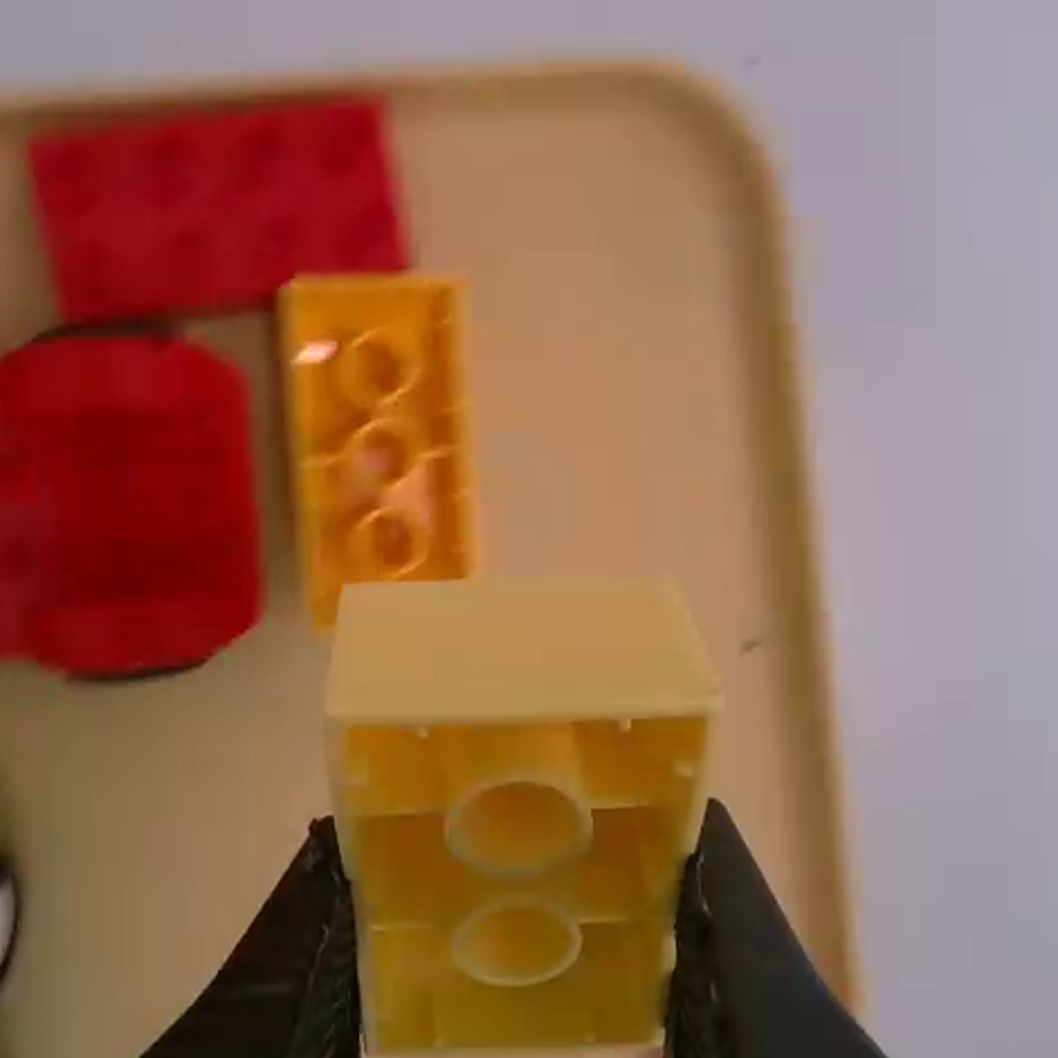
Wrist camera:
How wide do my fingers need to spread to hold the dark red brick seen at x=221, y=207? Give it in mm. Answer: Just about 38 millimetres.
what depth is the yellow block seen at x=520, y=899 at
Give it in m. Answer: 0.072 metres or so.
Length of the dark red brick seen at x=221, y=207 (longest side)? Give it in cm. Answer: My estimate is 6.3 centimetres.
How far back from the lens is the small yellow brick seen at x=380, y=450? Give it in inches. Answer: 6.5 inches from the camera.
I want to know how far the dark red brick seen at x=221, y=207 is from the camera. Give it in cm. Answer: Depth: 15.7 centimetres.
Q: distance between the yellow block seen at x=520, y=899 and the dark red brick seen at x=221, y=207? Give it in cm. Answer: I'd say 13.3 centimetres.
